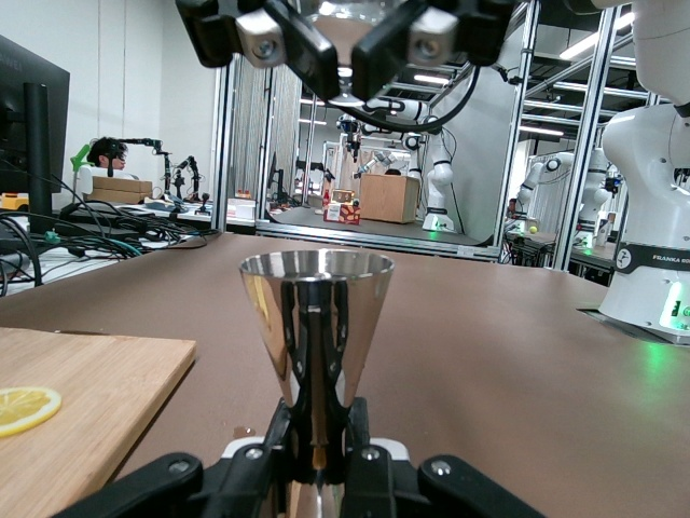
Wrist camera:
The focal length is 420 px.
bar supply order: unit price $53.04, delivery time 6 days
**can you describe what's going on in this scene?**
a gripper is holding a shiny metal cup over a brown tabletop, with a wooden board and a slice of lemon off to the left. behind it is a lab with white robot arms, metal framing, cardboard boxes and lots of tangled cables. a dark-haired person is visible in the back on the left.

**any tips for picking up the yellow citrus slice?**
grip it lightly by the rind so you don't squash the soft flesh.

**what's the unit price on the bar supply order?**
the unit price is $53.04.

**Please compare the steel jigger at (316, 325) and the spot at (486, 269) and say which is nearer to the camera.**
steel jigger at (316, 325)

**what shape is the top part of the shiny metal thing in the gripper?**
it's a cone that flares out toward an open round rim.

